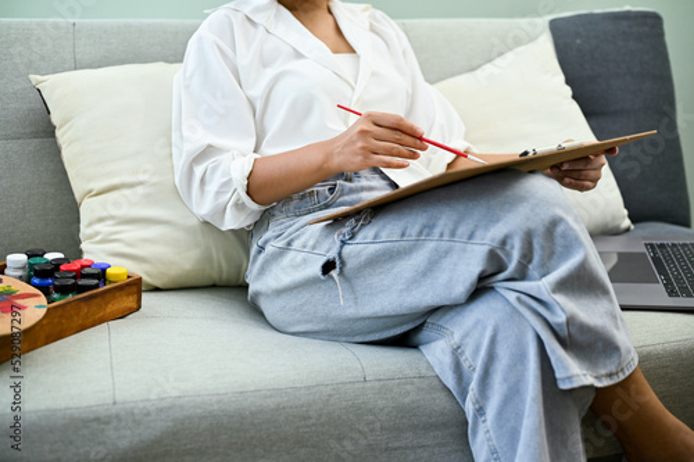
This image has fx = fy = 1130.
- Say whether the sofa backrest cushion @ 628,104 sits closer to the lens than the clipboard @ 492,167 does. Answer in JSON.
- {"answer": false}
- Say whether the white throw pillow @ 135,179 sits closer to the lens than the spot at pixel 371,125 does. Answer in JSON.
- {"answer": false}
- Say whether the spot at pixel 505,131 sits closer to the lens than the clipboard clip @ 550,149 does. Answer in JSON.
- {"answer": false}
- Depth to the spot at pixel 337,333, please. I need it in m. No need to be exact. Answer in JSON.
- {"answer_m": 1.66}
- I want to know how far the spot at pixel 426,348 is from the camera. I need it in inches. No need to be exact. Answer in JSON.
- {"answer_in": 63}
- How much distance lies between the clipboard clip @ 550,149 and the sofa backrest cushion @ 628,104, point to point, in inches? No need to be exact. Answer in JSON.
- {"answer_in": 28}
